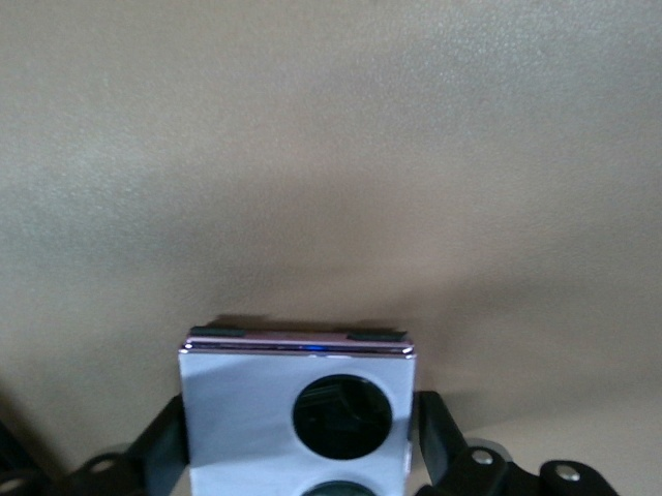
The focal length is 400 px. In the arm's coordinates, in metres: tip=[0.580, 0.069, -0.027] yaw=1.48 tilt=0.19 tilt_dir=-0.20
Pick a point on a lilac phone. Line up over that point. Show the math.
Lilac phone: pixel (249, 414)
Going straight down, the gripper lands at: (309, 403)
Offset right in the picture ≈ -0.016 m
Offset up in the picture ≈ 0.020 m, ignoring height (the point only appears below the landing spot because of the viewpoint)
Picture right, in the arm's axes = (cos(yaw), sin(yaw)) = (cos(1.48), sin(1.48)) = (0.091, 0.996)
Picture up, in the arm's axes = (-sin(yaw), cos(yaw)) = (-0.996, 0.091)
Move = offset right × picture right + offset up × picture up = -0.016 × (0.091, 0.996) + 0.020 × (-0.996, 0.091) = (-0.021, -0.014) m
Goal = tip + move = (0.580, 0.069) + (-0.021, -0.014) = (0.559, 0.055) m
Length of the move = √((-0.021)² + (-0.014)²) = 0.025 m
Lined up to begin with (within 0.02 m)? 0.025 ≥ 0.02, so no
